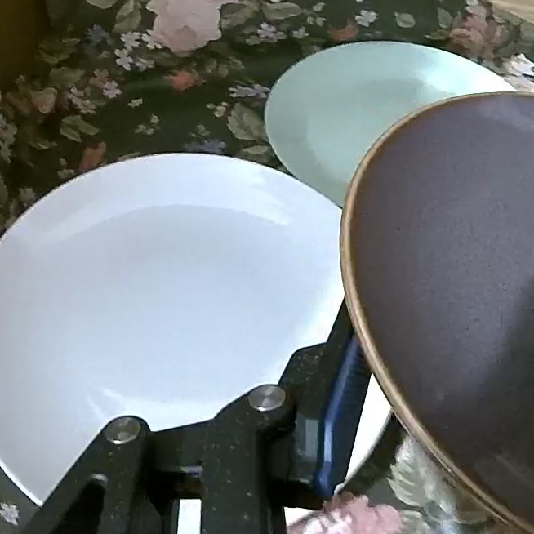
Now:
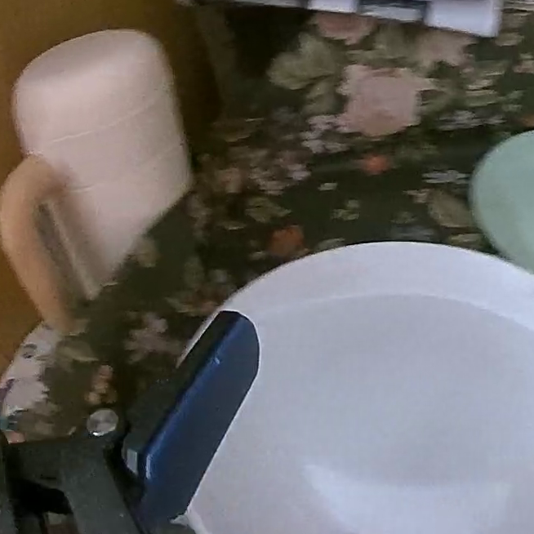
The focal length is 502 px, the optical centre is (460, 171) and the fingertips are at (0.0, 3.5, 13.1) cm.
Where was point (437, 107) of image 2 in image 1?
[239, 20]
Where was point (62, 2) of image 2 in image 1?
out of view
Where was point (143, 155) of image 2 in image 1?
out of view
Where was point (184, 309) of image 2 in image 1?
out of view
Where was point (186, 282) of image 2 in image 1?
out of view
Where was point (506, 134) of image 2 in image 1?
[315, 48]
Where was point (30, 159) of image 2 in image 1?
out of view
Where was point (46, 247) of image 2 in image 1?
out of view
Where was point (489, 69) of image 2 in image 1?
out of view
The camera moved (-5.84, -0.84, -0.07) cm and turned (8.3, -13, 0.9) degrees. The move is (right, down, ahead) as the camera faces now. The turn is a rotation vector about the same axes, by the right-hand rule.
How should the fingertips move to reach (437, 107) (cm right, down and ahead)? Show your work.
Match in image 1: (239, 20)
Lens distortion: too large to triangulate
Depth ≈ 33.0 cm
Right of the camera = (x - centre x) · depth / focal length = (437 - 460) · 33.0 / 502 = -1.5 cm
Down from the camera = (y - centre y) · depth / focal length = (107 - 171) · 33.0 / 502 = -4.2 cm
From the fingertips = (right, down, depth) - fingertips = (-1.5, -4.2, 33.0) - (0.0, 3.5, 13.1) = (-1.5, -7.7, 19.9) cm
Between the fingers? no
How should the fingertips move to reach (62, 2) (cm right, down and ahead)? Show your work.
Match in image 1: out of view, so can't triangulate
Depth ≈ 18.3 cm
Right of the camera ≈ -20.2 cm
Down from the camera ≈ -8.5 cm
From the fingertips = (right, down, depth) - fingertips = (-20.2, -8.5, 18.3) - (0.0, 3.5, 13.1) = (-20.2, -12.0, 5.2) cm
Between the fingers? no
